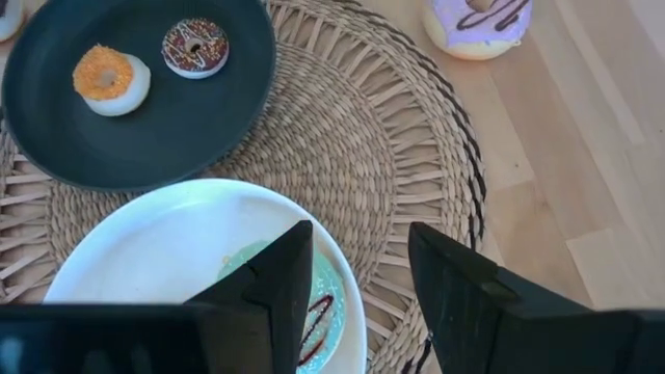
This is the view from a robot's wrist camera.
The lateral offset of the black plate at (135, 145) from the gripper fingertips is 15 cm to the left.
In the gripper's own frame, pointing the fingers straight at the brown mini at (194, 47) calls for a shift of 11 cm to the left and 6 cm up.
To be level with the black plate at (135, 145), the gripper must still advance 15 cm.
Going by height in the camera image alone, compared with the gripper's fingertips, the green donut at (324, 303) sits lower.
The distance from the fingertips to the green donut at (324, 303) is 10 cm.
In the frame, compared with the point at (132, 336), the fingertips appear higher.
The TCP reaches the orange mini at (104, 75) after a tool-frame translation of 17 cm to the left, 5 cm up and 15 cm forward.
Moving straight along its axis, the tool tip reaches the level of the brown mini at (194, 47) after 18 cm.
